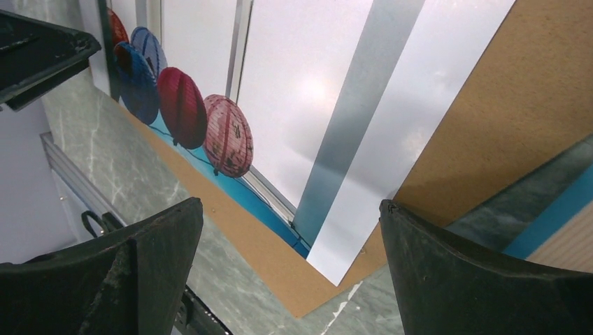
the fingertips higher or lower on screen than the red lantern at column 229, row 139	Lower.
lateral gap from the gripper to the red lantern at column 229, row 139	4.4cm left.
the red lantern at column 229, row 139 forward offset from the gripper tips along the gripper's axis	6.6cm.
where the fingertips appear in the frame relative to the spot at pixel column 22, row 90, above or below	Below.
